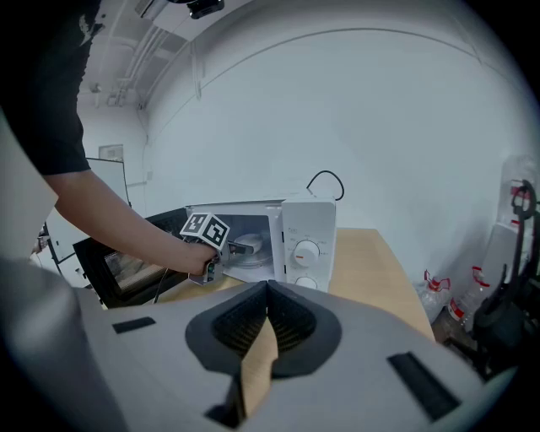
1. How far does the microwave near <308, 223> lie from the point of view of this shot?
A: 4.4 inches B: 7.0 inches C: 17.8 inches D: 11.2 inches
B
2. How far does the point at <241, 142> lie from the point of view of this shot?
A: 31.6 inches B: 69.3 inches
A
3. How far does the point at <355, 290> lie from the point of view of this shot?
A: 10.0 inches B: 19.3 inches C: 5.2 inches
A
4. How far does the point at <215, 239> lie from the point of view of this shot?
A: 6.6 inches B: 10.4 inches
B
5. How far does the point at <173, 289> lie from the point of view of this shot?
A: 3.3 inches B: 6.3 inches C: 12.1 inches
C
6. How far does the point at <224, 285> lie from the point of view of this shot?
A: 61.0 inches B: 13.2 inches C: 6.2 inches D: 28.4 inches
B
